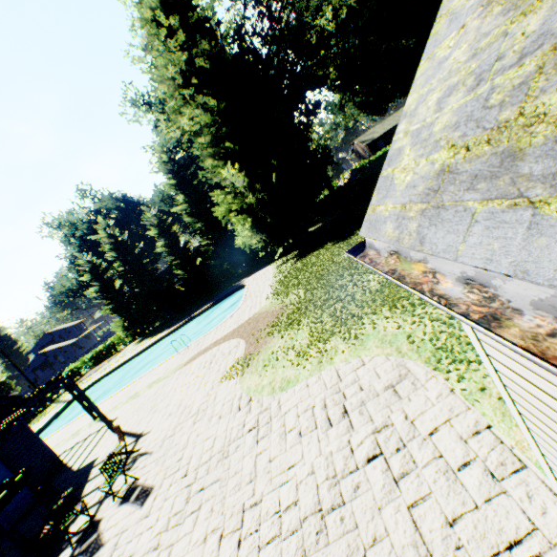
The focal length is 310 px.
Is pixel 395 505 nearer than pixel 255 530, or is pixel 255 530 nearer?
pixel 395 505

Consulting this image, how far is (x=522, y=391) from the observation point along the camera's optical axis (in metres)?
2.32

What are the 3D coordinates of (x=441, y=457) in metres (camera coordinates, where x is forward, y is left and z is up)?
(4.32, -2.30, -2.50)

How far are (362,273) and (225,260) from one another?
989 inches

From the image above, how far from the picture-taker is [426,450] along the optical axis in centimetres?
453

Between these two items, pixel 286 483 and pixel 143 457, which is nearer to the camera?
pixel 286 483

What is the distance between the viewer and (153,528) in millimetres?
6699

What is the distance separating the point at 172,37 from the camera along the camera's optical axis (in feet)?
74.4

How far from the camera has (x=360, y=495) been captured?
180 inches

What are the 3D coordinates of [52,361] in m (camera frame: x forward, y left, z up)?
(71.78, 51.87, -18.96)

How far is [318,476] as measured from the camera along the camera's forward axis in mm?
5293

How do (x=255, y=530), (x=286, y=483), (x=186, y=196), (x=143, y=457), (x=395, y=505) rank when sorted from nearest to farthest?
(x=395, y=505)
(x=255, y=530)
(x=286, y=483)
(x=143, y=457)
(x=186, y=196)

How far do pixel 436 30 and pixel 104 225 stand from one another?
39765mm

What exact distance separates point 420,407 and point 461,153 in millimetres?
4822

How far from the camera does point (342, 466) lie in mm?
5169

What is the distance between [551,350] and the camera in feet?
3.28

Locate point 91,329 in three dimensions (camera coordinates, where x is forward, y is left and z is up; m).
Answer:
(79.72, 47.89, -12.86)

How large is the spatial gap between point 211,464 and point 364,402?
13.2ft

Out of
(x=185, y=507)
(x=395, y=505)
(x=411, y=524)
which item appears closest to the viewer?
(x=411, y=524)

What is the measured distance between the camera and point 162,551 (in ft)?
19.6

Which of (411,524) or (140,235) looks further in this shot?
(140,235)

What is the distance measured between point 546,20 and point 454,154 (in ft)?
2.03

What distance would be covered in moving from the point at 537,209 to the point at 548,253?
0.19m
